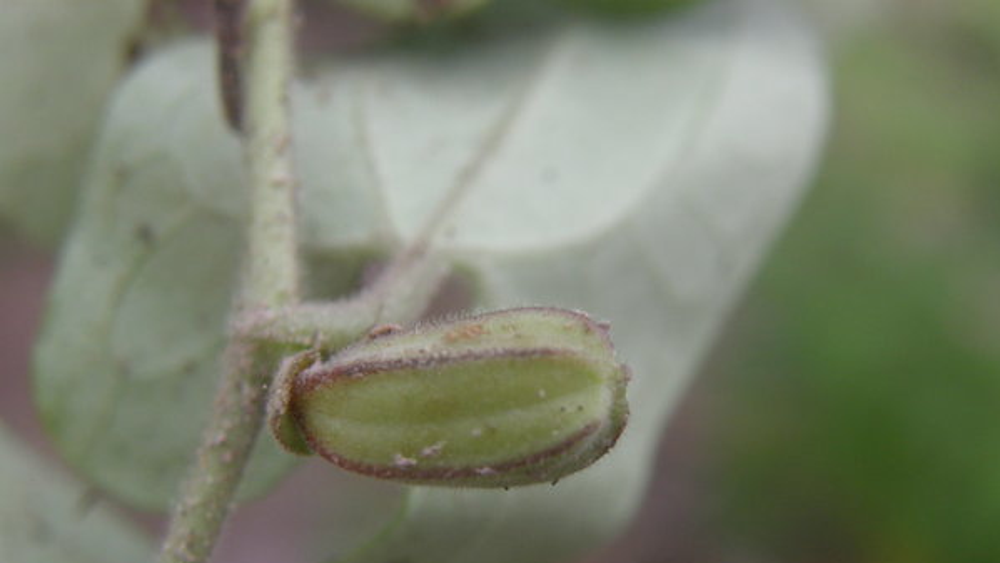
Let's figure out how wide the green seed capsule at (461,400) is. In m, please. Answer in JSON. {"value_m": 0.006}
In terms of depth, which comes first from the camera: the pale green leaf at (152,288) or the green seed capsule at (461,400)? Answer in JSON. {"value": "green seed capsule"}
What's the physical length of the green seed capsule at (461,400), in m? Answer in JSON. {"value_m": 0.012}
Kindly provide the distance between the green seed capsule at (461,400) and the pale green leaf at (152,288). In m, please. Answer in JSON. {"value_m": 0.032}
